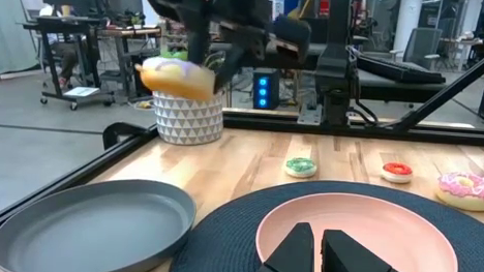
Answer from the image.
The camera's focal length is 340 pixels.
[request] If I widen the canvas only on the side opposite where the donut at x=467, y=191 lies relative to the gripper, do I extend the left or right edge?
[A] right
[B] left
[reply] [B]
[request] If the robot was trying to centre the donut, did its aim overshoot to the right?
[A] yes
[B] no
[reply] [B]
